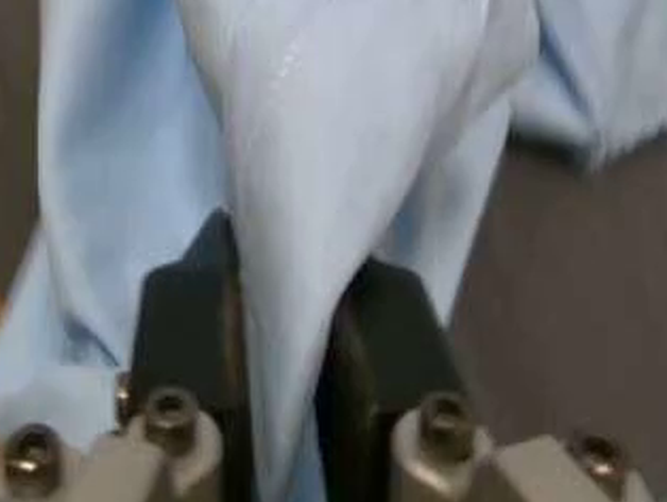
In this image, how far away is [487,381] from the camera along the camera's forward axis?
9.14 inches

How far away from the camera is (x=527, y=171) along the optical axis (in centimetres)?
26.1

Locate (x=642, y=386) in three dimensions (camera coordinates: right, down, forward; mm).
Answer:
(103, 34, 252)

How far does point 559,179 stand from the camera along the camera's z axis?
0.27 m

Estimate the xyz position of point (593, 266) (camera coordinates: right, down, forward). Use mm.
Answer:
(89, 4, 259)

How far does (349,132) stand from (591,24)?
0.547ft

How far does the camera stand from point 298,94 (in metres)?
0.12

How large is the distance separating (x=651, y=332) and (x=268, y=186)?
0.19 meters

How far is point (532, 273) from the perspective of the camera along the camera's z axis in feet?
0.82

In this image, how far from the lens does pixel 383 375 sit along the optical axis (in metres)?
0.10

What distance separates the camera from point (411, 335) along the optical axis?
110 millimetres

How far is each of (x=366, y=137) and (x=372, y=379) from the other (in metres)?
0.03

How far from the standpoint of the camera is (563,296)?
25.2cm

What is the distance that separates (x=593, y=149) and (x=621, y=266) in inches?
1.28

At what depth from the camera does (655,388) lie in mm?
253

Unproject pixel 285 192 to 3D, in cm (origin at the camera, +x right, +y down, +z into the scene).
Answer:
(-0.8, -0.7, 11.4)
